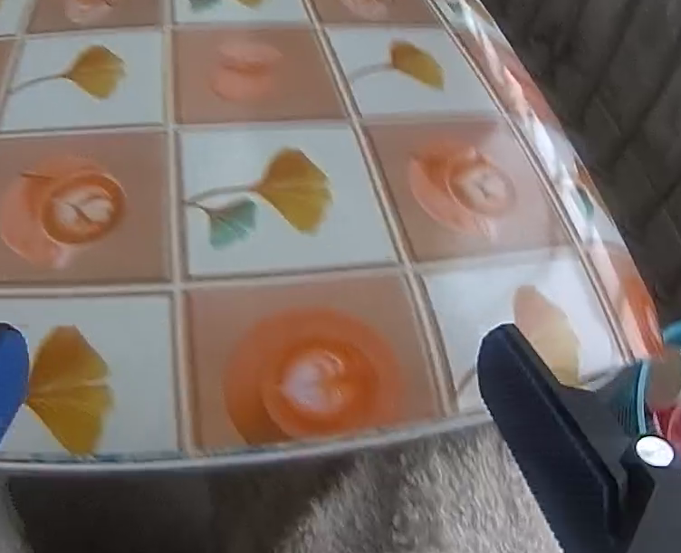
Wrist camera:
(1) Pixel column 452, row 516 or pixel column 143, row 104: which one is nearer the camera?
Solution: pixel column 452, row 516
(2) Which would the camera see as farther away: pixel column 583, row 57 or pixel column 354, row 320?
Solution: Looks like pixel column 583, row 57.
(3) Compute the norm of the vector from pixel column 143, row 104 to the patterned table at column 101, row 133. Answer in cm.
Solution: About 3.1 cm.
